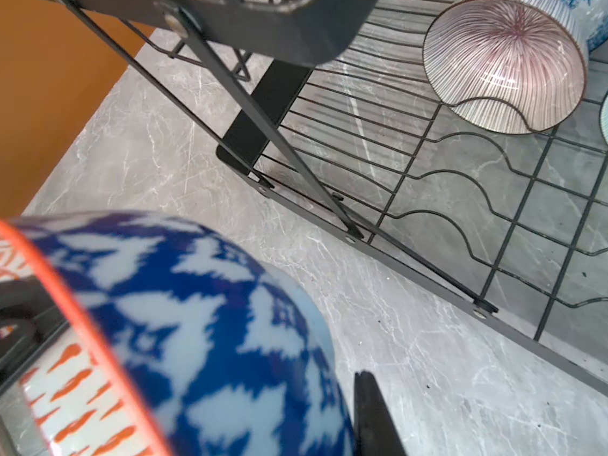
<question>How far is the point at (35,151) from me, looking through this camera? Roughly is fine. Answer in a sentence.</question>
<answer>I'd say 58 cm.</answer>
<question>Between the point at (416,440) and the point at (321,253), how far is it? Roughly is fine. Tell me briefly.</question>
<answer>Around 15 cm, point to point.</answer>
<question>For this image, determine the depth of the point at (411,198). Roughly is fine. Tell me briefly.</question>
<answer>About 31 cm.</answer>
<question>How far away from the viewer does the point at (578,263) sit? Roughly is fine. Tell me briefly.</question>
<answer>Somewhere near 25 cm.</answer>
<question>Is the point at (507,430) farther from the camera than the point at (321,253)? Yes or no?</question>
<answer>no</answer>
